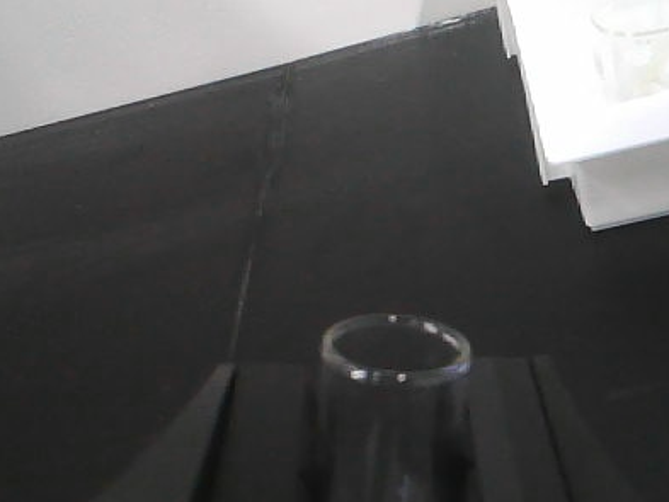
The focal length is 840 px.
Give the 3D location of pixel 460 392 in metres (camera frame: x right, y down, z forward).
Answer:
(0.015, 0.017, 0.101)

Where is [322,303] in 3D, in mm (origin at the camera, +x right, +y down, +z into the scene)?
(-5, 23, 373)

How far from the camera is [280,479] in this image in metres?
0.091

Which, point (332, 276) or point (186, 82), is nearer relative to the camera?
point (332, 276)

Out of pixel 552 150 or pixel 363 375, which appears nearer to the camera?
pixel 363 375

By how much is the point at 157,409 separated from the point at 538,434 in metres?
0.279

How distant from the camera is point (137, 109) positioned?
613mm

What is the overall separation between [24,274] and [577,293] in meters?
0.303

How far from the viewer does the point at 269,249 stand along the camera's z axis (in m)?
0.421

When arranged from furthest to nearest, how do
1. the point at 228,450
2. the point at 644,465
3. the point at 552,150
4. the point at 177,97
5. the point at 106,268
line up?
the point at 177,97 > the point at 106,268 > the point at 552,150 > the point at 644,465 > the point at 228,450

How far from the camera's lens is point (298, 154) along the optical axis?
48.7 centimetres

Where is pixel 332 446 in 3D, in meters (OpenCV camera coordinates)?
(0.000, 0.023, 0.100)

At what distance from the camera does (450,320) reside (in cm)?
33.9

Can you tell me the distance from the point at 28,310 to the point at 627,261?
29.7 centimetres

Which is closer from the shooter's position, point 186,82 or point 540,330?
point 540,330

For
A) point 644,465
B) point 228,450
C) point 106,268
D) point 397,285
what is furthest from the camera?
point 106,268

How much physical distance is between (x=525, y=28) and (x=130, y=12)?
35.7 cm

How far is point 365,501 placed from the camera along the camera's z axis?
99 millimetres

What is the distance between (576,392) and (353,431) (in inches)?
8.23

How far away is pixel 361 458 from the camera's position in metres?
0.099

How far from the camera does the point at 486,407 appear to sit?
100mm

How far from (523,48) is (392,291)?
4.63 inches

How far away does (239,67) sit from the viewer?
606 mm
